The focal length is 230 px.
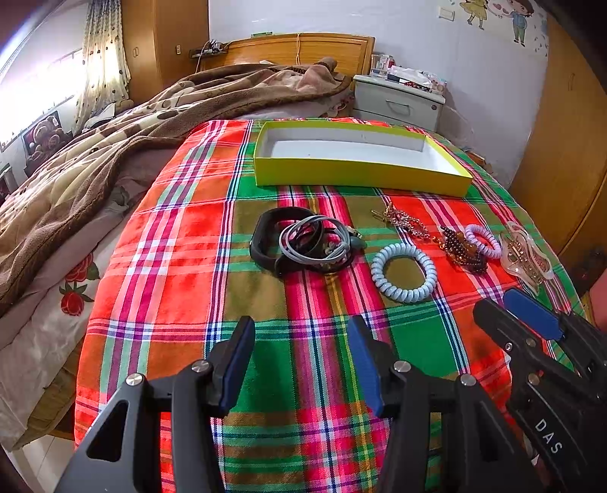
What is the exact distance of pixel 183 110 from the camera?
2.114ft

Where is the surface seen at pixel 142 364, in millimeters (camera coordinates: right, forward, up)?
(-102, 115, -67)

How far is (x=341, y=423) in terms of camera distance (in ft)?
0.342

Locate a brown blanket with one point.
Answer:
(76, 178)

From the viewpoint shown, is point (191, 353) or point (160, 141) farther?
point (160, 141)

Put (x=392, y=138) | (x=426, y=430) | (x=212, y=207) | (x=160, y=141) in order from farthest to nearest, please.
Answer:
(x=160, y=141)
(x=392, y=138)
(x=212, y=207)
(x=426, y=430)

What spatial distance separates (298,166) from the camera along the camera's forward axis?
22.8cm

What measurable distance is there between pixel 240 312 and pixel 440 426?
149 millimetres

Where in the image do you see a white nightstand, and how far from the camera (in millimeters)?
(398, 101), 743 millimeters

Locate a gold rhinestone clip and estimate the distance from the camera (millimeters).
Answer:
(404,222), 205 millimeters

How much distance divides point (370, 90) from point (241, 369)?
1077 millimetres

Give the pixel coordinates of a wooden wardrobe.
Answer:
[569,152]

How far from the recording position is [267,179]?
0.240m

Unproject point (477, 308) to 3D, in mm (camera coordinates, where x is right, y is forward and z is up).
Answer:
(109, 112, -29)

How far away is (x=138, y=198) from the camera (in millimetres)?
407

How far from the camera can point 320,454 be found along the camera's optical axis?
0.302ft

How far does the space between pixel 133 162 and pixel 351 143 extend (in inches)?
17.01

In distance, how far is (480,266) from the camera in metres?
0.168

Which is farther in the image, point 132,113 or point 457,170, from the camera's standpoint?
point 132,113

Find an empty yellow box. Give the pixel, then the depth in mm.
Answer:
(357, 176), 238 mm

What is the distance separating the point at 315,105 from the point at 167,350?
0.832m

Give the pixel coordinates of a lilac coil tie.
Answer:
(484,241)

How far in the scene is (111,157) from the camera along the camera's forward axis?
0.409m
